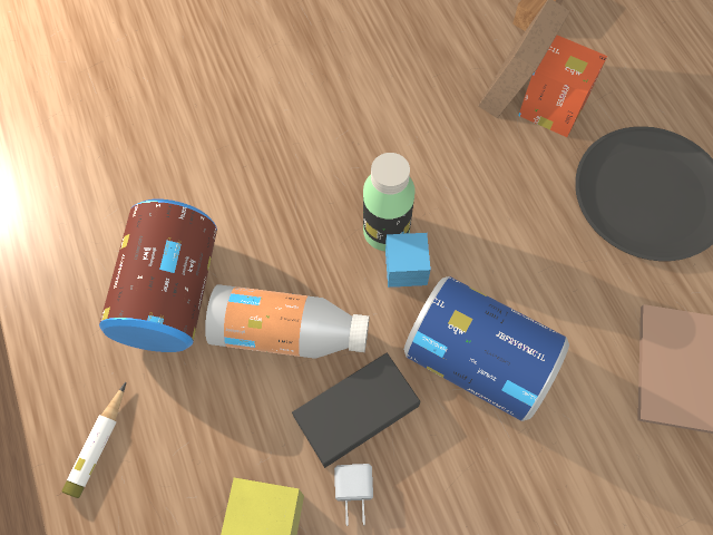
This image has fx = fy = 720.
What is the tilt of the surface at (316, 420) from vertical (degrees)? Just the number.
90

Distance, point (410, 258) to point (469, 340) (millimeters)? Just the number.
100

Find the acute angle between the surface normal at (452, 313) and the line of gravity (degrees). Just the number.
2

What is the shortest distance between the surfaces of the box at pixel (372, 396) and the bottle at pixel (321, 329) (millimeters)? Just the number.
9

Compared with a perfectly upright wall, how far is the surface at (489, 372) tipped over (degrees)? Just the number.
46

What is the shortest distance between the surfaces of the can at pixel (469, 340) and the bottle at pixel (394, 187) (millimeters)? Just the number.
58

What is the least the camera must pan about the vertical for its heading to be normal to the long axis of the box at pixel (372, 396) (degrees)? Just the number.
33

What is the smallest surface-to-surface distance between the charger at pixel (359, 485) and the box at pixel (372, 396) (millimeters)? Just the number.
5

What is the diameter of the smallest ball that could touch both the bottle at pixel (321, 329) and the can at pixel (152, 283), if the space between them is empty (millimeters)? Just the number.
10

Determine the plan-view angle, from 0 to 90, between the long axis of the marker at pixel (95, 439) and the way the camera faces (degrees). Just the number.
21

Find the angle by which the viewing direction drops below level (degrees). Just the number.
67

